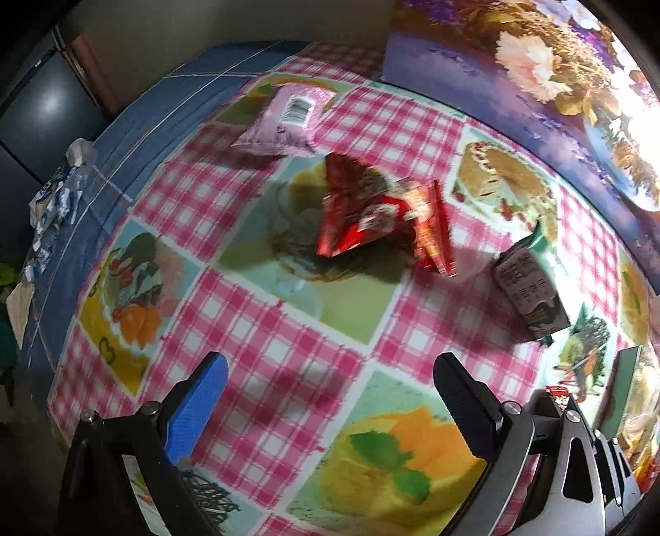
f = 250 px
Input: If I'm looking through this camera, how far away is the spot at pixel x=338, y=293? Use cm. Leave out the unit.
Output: 15.3
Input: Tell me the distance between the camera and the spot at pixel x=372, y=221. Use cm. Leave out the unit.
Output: 12.1
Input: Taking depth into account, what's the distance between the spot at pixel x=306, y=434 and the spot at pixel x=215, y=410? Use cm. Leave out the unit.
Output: 5.9
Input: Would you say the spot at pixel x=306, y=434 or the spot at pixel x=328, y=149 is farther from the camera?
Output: spot at pixel x=328, y=149
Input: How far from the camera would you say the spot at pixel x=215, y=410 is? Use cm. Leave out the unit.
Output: 13.4
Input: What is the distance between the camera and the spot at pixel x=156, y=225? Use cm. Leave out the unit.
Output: 17.7
